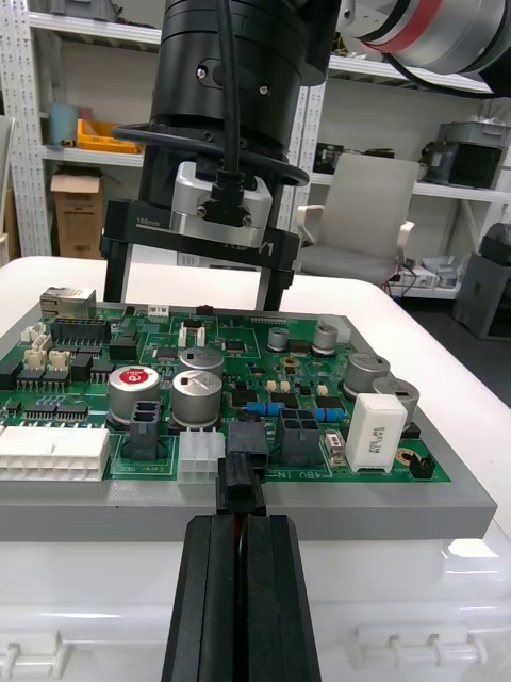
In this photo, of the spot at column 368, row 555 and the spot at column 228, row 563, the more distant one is the spot at column 368, row 555.
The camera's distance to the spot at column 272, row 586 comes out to 84mm.
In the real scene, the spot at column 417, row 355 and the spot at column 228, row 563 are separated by 547mm, point to point.
